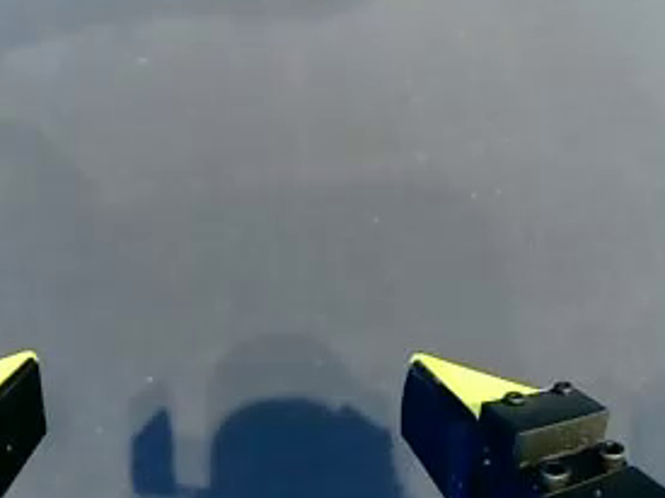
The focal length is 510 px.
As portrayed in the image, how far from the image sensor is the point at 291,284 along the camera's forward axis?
0.260 meters

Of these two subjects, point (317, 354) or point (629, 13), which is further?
point (629, 13)

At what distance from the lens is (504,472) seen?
2.95 inches

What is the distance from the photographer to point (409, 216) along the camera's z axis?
0.900ft

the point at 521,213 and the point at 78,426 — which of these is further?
the point at 521,213

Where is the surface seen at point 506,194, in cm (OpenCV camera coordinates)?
(10.2, -2.8, 28.3)

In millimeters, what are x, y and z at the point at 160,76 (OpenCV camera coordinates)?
(-103, -105, 285)

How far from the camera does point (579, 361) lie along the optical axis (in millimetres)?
261

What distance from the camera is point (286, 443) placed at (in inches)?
9.42

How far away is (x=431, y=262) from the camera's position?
26.9 cm

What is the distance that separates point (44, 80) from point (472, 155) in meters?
0.274

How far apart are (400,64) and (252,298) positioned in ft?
0.550

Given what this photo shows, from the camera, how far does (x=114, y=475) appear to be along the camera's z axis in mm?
225

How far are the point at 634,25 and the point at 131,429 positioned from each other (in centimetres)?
44.8

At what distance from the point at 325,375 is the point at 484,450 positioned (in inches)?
6.78

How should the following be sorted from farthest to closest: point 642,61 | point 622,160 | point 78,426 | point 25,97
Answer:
point 642,61, point 622,160, point 25,97, point 78,426

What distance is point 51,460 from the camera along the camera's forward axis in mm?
223

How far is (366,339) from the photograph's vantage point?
0.840 ft

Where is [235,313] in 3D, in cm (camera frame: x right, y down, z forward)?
(-4.8, 3.3, 25.3)

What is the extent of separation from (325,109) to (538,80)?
147 mm

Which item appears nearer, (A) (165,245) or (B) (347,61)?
(A) (165,245)

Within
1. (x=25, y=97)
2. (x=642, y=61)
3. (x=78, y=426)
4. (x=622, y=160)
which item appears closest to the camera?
(x=78, y=426)

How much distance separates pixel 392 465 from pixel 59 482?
0.561 feet
